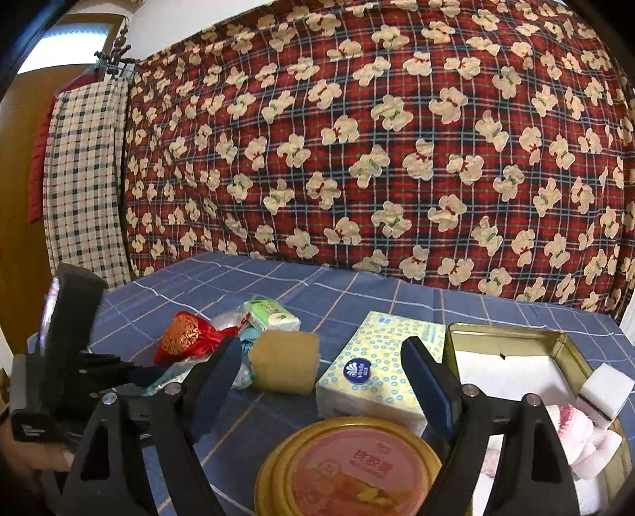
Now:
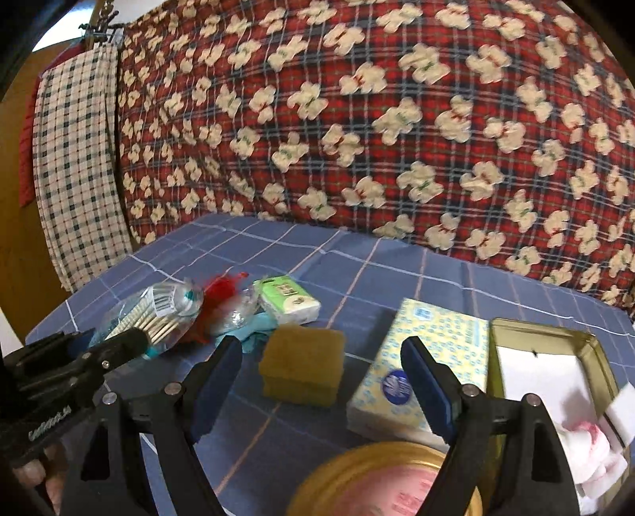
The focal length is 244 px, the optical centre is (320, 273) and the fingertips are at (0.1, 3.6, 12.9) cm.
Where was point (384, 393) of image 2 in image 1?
[345, 374]
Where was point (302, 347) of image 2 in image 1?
[282, 345]
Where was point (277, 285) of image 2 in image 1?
[264, 305]
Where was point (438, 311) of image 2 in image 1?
[398, 319]
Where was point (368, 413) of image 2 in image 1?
[332, 389]
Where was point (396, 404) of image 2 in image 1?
[355, 382]
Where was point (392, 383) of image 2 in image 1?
[353, 368]
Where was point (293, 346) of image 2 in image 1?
[275, 344]
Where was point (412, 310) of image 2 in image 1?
[375, 318]
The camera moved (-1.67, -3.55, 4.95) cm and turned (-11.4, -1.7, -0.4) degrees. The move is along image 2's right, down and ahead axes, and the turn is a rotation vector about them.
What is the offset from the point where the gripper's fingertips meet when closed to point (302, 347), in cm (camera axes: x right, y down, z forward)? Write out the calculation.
Same point in image 1: (282, 345)
Lens distortion: small
Without the rotation = (282, 345) rotated by (11.4, 1.7, 0.4) degrees = (290, 294)
Disparity in y = 294 − 347 = -53 px
Pixels from centre = 294 − 273 = 21 px
Depth = (focal length × move down − pixels from centre × move ahead) ÷ disparity = (244 × (-3.55) − 21 × 4.95) ÷ (-53) = (-866.2 − 103.95) ÷ (-53) = -970.15 ÷ (-53) = 18.3 cm
Right of the camera ≈ -1.4 cm
Down from the camera ≈ 5.8 cm
Offset = (right, down, depth) − fingertips = (-1.4, 5.8, 18.3) − (0.1, 3.6, 12.9) = (-1.5, 2.2, 5.4) cm
Between the fingers? no
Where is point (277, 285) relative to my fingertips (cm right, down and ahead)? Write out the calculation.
Same point in image 1: (264, 305)
Lens distortion: small
Without the rotation = (264, 305) rotated by (11.4, 1.7, 0.4) degrees = (272, 256)
Disparity in y = 256 − 285 = -29 px
Pixels from centre = 256 − 273 = -17 px
Depth = (focal length × move down − pixels from centre × move ahead) ÷ disparity = (244 × (-3.55) − (-17) × 4.95) ÷ (-29) = (-866.2 − (-84.15)) ÷ (-29) = -782.05 ÷ (-29) = 27.0 cm
Right of the camera = (x − centre x) × depth ÷ focal length = (277 − 320) × 27.0 ÷ 244 = -4.8 cm
Down from the camera = (y − centre y) × depth ÷ focal length = (285 − 273) × 27.0 ÷ 244 = 1.3 cm
Offset = (right, down, depth) − fingertips = (-4.8, 1.3, 27.0) − (0.1, 3.6, 12.9) = (-4.9, -2.3, 14.1) cm
Between the fingers? no
